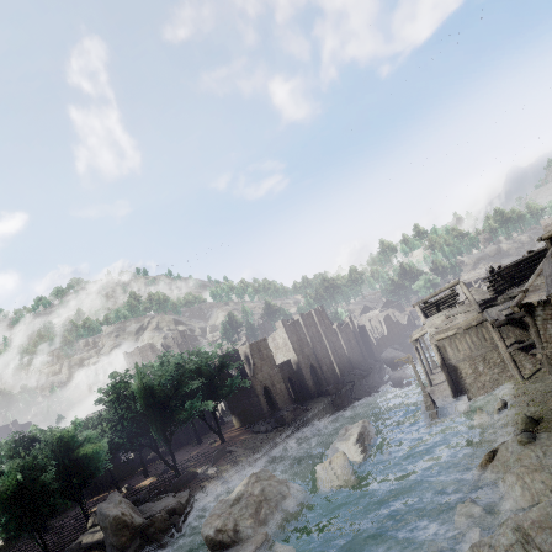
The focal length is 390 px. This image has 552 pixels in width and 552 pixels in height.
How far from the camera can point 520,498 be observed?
54.1ft

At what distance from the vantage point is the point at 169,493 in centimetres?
3263

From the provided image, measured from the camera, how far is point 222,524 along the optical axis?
21.9 meters

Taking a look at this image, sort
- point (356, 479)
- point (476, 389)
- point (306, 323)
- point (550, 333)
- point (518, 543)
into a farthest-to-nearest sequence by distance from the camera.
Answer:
1. point (306, 323)
2. point (476, 389)
3. point (356, 479)
4. point (550, 333)
5. point (518, 543)

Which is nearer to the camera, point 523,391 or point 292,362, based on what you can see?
point 523,391

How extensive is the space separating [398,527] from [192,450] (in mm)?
34319

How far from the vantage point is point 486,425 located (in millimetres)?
26830

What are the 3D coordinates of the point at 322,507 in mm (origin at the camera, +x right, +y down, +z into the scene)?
(2960, 15092, 24902)

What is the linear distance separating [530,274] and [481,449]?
23.2 m

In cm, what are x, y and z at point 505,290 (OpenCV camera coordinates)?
(2370, 172, 4139)

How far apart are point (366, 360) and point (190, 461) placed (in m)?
41.4

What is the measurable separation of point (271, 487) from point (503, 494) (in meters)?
14.1

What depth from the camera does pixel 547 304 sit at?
20128mm

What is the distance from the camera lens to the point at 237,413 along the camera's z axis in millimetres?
52443

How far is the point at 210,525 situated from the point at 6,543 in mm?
27103

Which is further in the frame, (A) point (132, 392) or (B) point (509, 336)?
(A) point (132, 392)

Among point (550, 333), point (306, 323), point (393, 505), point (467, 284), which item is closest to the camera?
point (550, 333)

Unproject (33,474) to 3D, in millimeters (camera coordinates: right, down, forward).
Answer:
(-16656, 13796, 25994)

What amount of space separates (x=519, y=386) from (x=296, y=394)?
3474 cm

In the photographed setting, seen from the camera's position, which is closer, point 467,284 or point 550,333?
point 550,333

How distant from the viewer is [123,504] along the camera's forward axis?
2771 centimetres

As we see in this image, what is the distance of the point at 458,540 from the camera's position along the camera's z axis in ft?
54.0

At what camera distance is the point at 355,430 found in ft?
112
